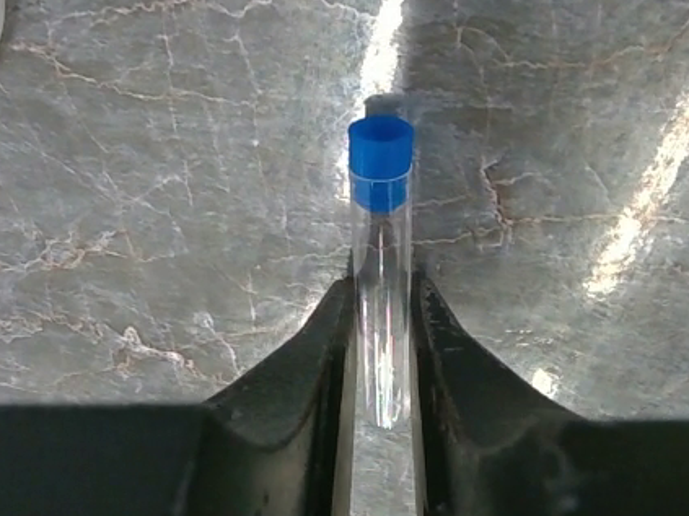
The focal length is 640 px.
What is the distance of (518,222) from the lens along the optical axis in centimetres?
13.5

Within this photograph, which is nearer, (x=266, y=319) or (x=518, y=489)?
(x=518, y=489)

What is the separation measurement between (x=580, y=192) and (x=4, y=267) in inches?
6.00

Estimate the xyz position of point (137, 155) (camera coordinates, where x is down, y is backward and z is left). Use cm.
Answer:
(-2.4, -14.9, 4.7)

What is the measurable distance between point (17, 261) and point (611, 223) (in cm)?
15.2

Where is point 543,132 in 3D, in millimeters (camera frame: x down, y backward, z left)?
(-25, -122, -39)

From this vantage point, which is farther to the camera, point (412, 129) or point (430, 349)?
point (412, 129)

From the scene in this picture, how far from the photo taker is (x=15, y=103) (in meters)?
0.149

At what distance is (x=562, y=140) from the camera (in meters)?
0.122

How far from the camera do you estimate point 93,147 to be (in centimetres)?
15.1

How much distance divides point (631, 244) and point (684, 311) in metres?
0.022

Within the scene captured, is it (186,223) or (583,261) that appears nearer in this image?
(583,261)

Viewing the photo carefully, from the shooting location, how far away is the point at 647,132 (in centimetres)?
11.7

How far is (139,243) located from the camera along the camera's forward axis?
0.540 feet

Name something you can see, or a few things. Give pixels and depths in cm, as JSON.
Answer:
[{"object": "blue-capped tube", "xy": [381, 228], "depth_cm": 13.1}, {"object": "grey marbled table", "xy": [644, 17], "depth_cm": 10.6}]

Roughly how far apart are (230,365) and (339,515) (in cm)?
7.3

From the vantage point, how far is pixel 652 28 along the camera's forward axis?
0.106 m

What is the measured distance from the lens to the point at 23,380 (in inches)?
8.21
